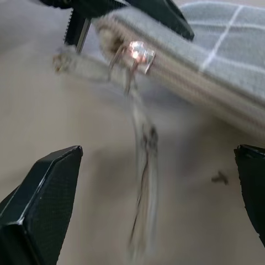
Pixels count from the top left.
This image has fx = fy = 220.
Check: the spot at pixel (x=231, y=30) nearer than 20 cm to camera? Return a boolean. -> True
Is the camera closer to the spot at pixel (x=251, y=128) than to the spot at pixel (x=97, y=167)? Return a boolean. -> True
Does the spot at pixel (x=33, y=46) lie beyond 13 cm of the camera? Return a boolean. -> True
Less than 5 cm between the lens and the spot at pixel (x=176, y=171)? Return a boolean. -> False
